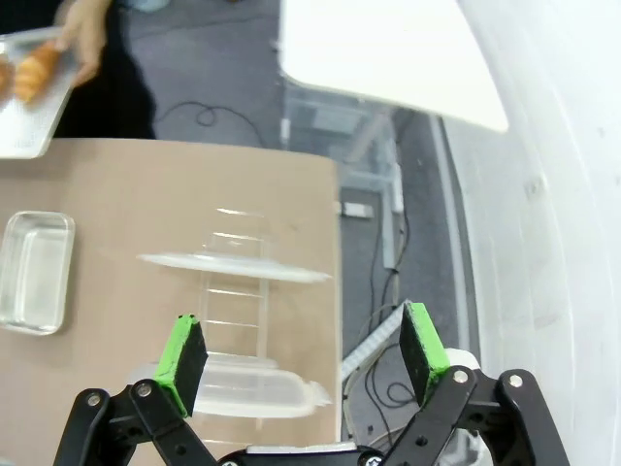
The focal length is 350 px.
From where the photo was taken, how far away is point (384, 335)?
1580 millimetres

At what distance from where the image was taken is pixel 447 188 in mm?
1847

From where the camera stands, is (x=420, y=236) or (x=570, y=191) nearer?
(x=570, y=191)

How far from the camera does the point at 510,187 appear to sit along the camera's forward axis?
139.5 centimetres

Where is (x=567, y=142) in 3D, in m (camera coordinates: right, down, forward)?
(0.962, -0.371, 1.064)

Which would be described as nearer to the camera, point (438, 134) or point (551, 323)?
point (551, 323)

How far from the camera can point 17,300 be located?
16.31 inches

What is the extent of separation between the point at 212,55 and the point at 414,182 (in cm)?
138.7

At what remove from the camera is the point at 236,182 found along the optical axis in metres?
0.604

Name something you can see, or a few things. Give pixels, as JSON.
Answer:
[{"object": "lids", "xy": [234, 267]}]

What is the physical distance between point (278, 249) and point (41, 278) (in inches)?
15.89

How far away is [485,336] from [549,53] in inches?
50.84

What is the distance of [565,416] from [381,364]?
2.834 feet

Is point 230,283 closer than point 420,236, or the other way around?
point 230,283

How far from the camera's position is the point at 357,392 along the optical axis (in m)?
1.471

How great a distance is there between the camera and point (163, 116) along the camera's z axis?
5.185ft

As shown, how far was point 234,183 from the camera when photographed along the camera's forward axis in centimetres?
60.2

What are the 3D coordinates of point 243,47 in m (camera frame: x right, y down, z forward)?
(-0.436, -1.173, 1.902)
